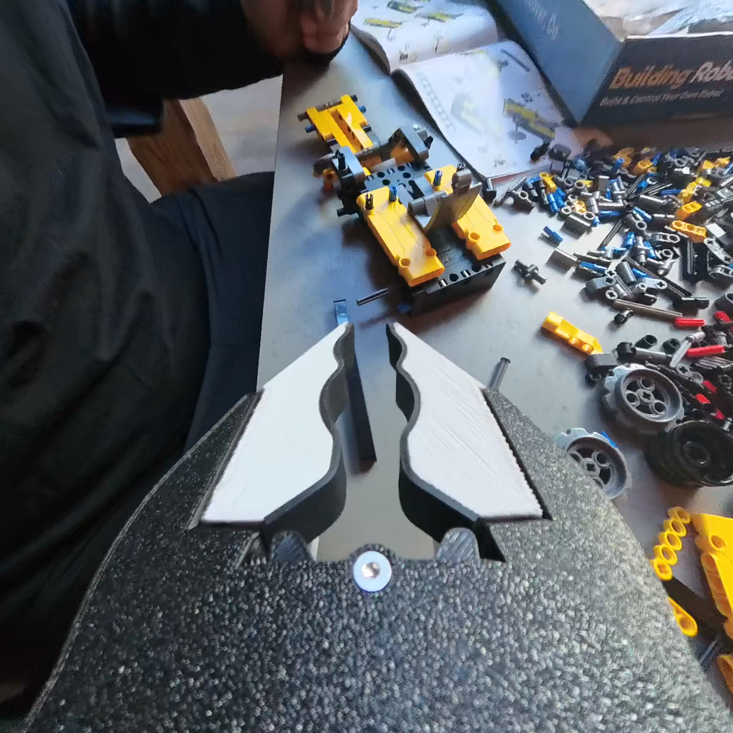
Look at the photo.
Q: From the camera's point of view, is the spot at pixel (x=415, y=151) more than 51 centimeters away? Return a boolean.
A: False
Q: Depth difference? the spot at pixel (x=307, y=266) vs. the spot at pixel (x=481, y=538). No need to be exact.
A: 17 centimeters.
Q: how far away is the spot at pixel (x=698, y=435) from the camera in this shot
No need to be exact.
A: 16 centimeters.
